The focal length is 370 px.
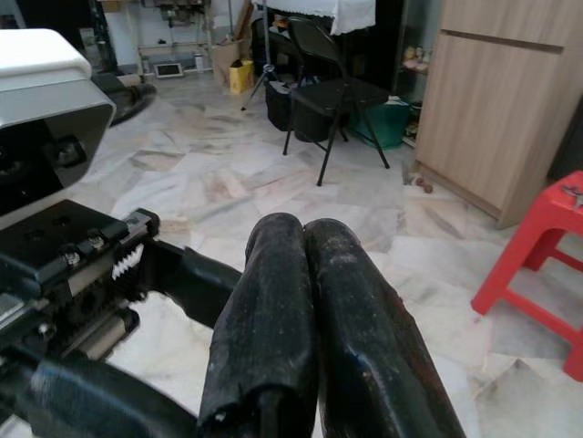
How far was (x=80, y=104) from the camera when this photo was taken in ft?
0.37

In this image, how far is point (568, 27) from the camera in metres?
1.10

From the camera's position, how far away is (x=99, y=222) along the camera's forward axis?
0.14 meters

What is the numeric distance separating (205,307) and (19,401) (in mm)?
65

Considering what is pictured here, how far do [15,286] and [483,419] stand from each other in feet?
3.59

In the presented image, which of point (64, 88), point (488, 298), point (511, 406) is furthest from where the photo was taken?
point (488, 298)

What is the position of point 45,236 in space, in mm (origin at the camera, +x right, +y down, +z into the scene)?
(-87, 7, 129)

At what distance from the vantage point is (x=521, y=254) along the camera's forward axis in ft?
3.33

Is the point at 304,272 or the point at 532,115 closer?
the point at 304,272

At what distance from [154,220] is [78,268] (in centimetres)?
3.8

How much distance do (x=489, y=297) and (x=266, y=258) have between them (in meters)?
1.25

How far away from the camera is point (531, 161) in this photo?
4.473ft

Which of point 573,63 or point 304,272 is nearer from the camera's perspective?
point 304,272

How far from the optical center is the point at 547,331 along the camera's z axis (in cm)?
111.4

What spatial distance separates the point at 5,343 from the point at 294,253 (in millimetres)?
97

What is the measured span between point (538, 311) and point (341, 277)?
3.945 feet

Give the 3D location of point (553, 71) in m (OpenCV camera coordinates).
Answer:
(0.839, -0.464, 1.166)

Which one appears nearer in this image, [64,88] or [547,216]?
[64,88]

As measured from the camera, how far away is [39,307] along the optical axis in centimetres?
11.7

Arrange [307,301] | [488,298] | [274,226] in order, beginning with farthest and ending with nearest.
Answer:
[488,298]
[274,226]
[307,301]

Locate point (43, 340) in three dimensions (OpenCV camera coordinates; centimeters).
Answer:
(-8.0, 4.0, 11.8)

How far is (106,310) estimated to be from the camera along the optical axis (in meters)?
0.15

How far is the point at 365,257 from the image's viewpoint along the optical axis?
0.247ft
